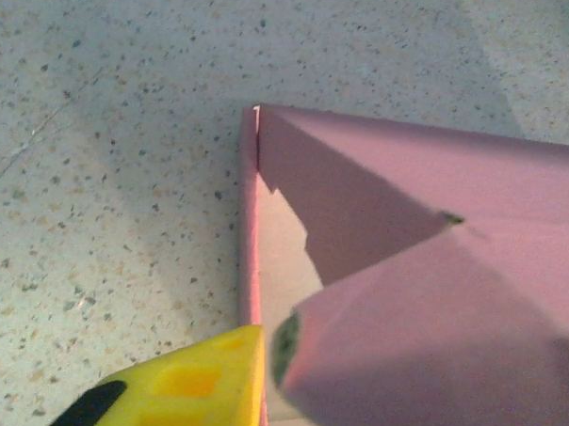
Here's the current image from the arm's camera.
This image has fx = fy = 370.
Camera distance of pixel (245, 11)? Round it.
20 cm
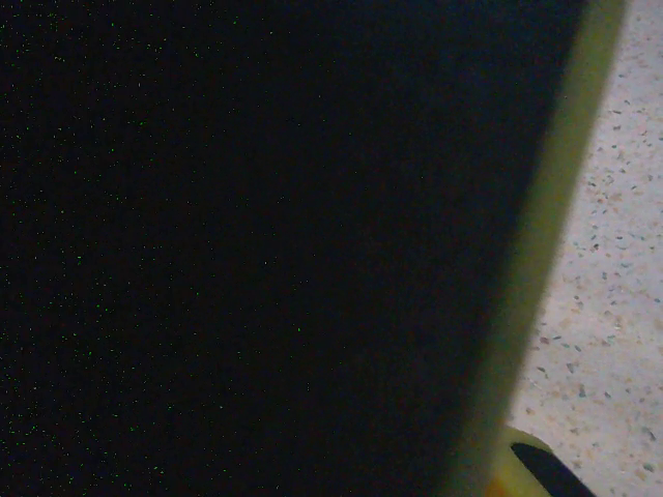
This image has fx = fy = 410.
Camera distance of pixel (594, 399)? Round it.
14 cm
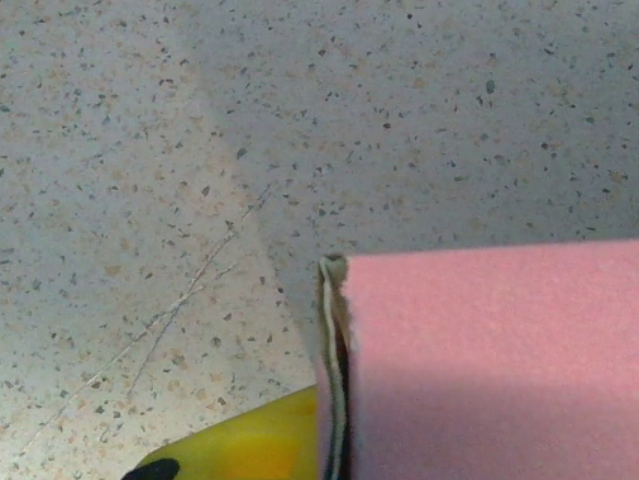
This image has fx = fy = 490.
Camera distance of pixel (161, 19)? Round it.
19 cm
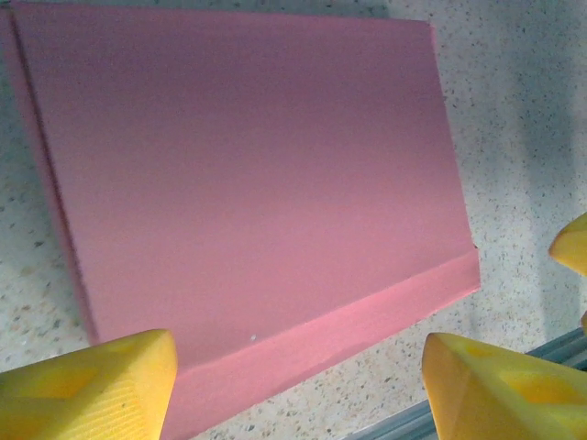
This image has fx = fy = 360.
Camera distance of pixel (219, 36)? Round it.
15 cm
